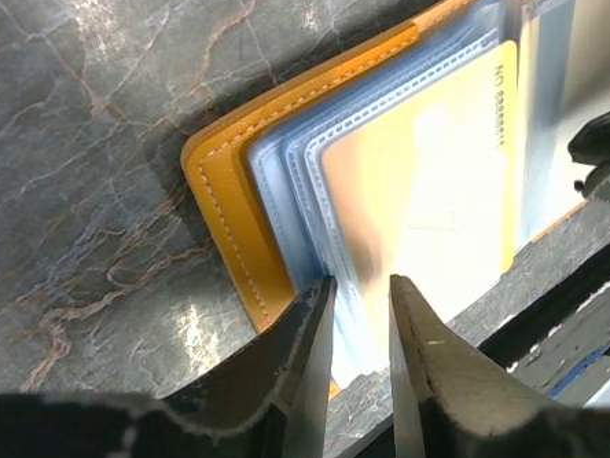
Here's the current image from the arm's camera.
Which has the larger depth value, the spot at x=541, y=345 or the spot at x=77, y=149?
the spot at x=541, y=345
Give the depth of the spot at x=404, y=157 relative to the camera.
134 millimetres
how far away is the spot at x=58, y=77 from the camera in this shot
96 millimetres
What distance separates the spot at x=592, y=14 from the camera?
149 millimetres
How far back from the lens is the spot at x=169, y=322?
134 millimetres
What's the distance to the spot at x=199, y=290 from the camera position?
135 millimetres
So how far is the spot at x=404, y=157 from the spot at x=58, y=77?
72 millimetres
